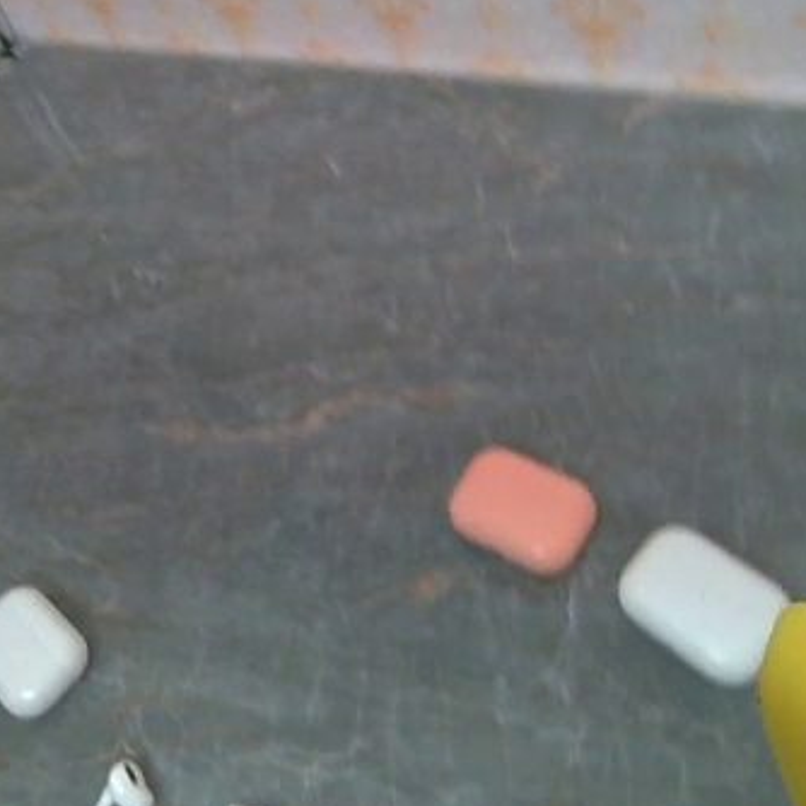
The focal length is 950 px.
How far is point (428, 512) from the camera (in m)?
0.441
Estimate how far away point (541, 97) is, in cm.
60.6
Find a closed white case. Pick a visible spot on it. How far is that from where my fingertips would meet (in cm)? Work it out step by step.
Where the fingertips would meet: at (293, 646), depth: about 9.3 cm
Closed white case: at (703, 602), depth: about 36.0 cm
Forward = object depth - fingertip depth = 36.0 - 9.3 = 26.7 cm
Right of the fingertips: about 15.8 cm
Down from the fingertips: about 8.4 cm
Total distance = sqrt(forward^2 + right^2 + down^2) = sqrt(26.7^2 + 15.8^2 + 8.4^2) = 32.1 cm
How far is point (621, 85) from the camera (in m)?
0.595
